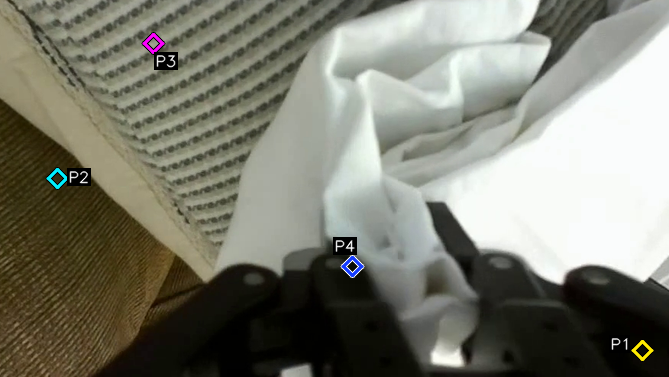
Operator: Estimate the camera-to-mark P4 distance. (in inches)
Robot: 5.1 in
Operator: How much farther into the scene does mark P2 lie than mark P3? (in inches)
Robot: 5.8 in
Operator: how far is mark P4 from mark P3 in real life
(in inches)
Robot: 4.1 in
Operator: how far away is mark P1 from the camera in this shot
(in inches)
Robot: 4.8 in
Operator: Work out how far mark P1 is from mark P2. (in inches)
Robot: 12.3 in
